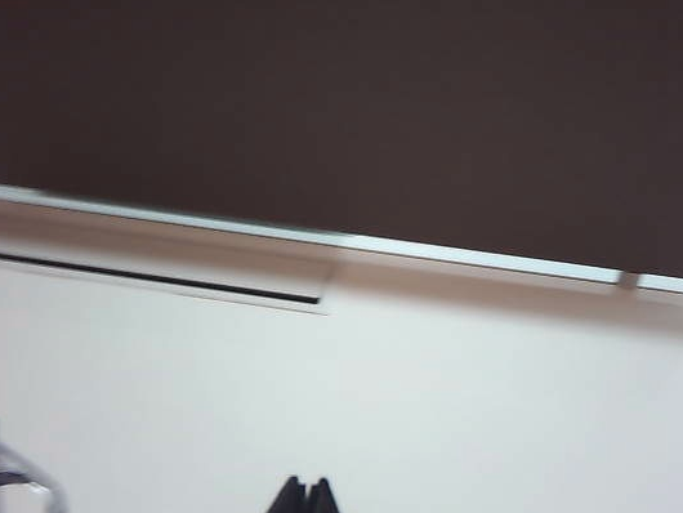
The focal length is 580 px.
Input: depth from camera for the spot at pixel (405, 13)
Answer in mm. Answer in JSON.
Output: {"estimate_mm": 530}
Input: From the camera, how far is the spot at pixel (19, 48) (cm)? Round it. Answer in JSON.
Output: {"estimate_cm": 60}
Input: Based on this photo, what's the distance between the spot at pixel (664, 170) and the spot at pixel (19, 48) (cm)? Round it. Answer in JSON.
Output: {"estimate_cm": 64}
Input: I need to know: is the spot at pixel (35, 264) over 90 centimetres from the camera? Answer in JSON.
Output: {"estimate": false}
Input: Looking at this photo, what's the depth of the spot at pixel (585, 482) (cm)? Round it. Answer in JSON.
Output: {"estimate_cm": 36}
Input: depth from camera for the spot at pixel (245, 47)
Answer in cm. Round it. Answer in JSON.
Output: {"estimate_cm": 57}
